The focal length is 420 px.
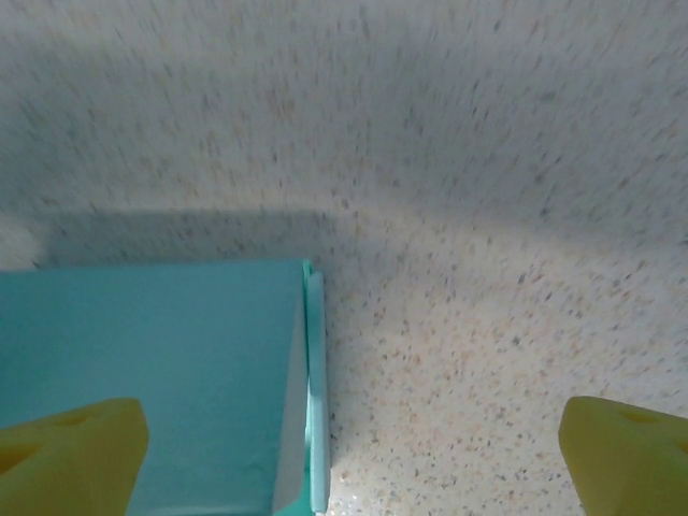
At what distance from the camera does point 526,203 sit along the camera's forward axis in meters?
0.22

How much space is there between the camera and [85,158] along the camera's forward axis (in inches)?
8.89

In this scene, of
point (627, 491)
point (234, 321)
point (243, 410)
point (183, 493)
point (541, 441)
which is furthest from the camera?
point (541, 441)

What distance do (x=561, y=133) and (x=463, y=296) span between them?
99mm

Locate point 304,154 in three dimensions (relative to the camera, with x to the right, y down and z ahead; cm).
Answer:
(-2.2, -5.7, 22.2)

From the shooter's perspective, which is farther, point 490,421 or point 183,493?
point 490,421

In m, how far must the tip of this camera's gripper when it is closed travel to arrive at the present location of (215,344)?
0.08

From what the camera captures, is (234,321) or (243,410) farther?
(234,321)

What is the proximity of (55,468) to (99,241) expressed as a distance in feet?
0.60

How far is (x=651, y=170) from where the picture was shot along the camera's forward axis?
0.21 m

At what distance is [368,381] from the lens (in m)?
0.21

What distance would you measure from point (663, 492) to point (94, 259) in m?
0.24

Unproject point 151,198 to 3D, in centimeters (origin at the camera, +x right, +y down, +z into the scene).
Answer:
(-10.4, -3.4, 22.3)

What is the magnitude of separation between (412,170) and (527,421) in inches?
5.54

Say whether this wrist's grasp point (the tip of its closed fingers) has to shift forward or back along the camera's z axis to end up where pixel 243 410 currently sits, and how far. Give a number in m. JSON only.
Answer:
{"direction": "forward", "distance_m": 0.040}

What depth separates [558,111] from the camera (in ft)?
0.72

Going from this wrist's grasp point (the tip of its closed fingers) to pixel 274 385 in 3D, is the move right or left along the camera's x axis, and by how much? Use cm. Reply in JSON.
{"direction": "left", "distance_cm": 2.5}

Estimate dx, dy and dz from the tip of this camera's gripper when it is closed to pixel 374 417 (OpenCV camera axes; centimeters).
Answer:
(1.3, 4.4, 12.0)

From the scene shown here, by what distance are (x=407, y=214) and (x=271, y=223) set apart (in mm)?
71

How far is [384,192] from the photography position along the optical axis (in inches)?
8.64

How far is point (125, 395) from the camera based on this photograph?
14.0 centimetres

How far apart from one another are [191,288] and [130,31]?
0.16 meters

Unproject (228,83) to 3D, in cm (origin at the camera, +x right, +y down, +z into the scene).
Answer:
(-6.3, -9.6, 22.6)

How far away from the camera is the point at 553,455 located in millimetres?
209

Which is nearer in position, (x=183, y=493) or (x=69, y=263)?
(x=183, y=493)

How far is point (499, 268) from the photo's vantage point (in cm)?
21.5

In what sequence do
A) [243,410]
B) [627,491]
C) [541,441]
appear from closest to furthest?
[627,491]
[243,410]
[541,441]
